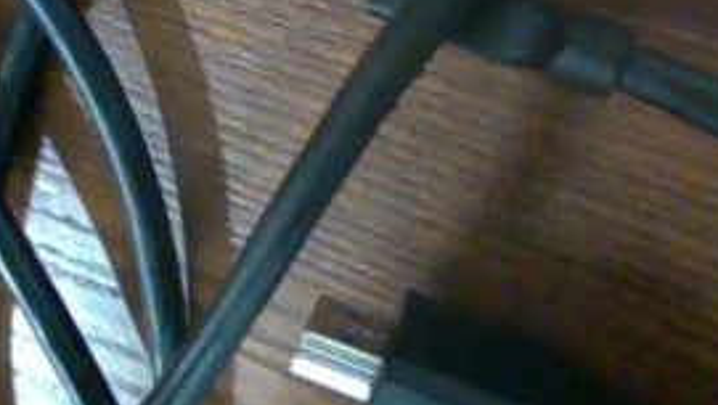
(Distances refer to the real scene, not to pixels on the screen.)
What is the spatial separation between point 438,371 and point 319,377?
19 millimetres

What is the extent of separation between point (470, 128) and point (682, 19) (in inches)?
1.06

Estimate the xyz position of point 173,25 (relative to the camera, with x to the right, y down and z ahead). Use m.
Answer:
(-0.026, -0.025, 0.122)

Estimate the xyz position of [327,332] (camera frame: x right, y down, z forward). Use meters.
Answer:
(-0.004, 0.017, 0.113)

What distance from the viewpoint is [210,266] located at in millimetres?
124

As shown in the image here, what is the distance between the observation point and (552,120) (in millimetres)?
105

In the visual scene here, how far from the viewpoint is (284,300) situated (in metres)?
0.12

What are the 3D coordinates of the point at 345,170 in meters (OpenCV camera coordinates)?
(-0.002, -0.004, 0.099)

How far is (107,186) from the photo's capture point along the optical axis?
129 mm

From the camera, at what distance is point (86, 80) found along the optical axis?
117mm

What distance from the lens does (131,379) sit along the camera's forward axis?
13.2 centimetres

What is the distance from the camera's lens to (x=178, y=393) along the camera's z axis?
10.7 cm

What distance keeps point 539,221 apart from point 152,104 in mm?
57

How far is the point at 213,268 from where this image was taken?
0.406 ft

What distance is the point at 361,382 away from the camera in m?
0.11

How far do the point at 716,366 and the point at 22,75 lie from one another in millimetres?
103

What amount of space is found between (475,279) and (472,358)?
11 mm

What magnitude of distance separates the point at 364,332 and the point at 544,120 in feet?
0.12
